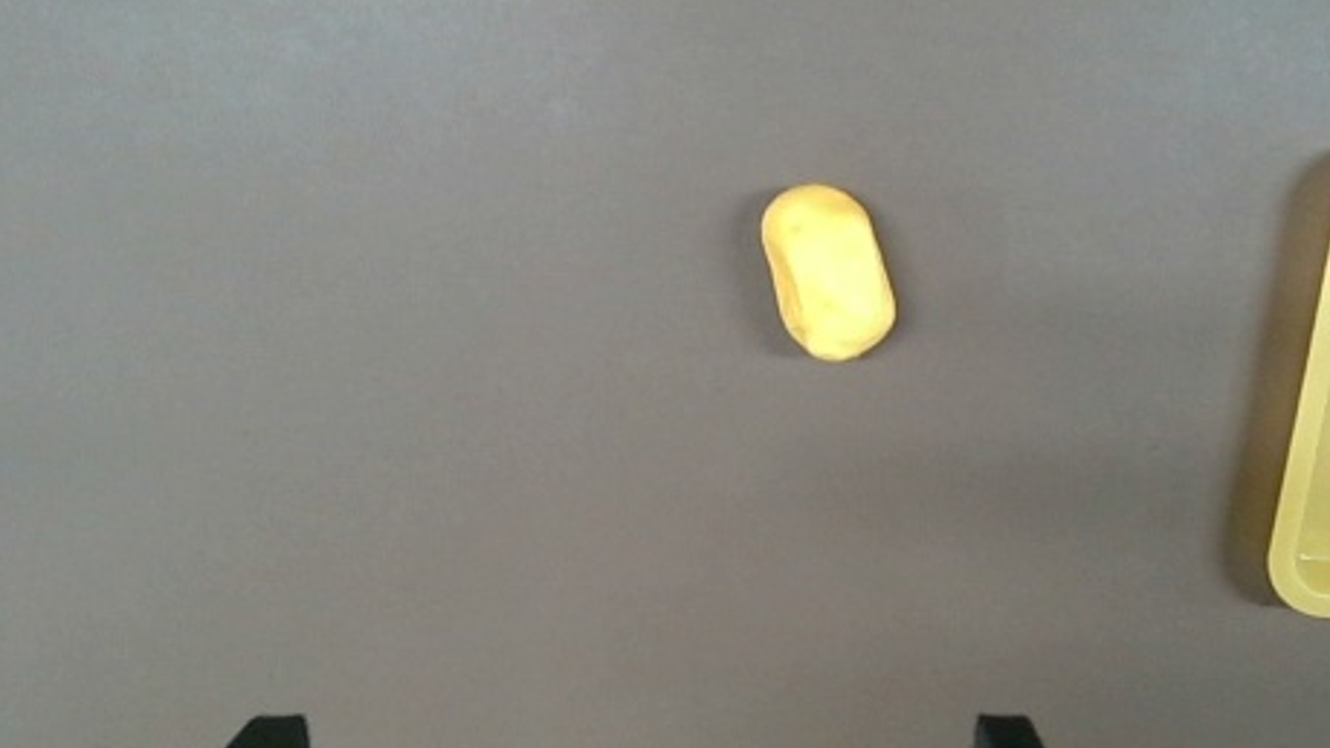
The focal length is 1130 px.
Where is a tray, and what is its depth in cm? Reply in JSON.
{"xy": [1299, 476], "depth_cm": 60.5}
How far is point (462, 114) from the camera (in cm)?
59.5
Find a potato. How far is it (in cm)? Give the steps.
Location: (827, 273)
Edge pixels: (806, 183), (851, 360)
Apparent size = √((851 − 806)² + (360 − 183)²) = 183 px
True size ≈ 9.3 cm
Distance = focal length × true size / apparent size = 1130 × 9.3 / 183 = 57.4 cm
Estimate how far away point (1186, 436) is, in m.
0.622
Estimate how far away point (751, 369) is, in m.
0.620
